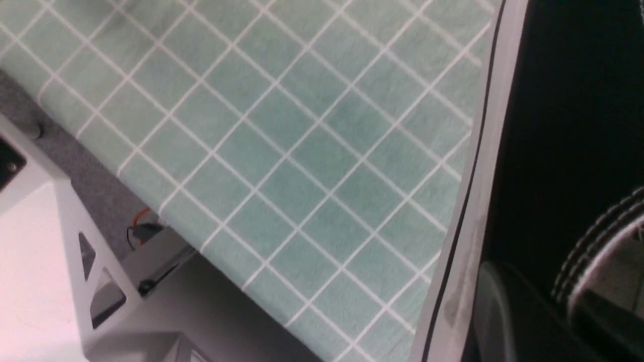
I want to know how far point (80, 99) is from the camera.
36.2 centimeters
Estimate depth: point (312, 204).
34.8 centimeters
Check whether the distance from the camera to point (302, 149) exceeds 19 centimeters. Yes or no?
Yes
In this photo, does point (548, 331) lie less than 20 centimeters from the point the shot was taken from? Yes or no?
Yes
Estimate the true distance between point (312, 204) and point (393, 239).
6.7 centimeters
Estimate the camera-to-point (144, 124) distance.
35.8 centimeters
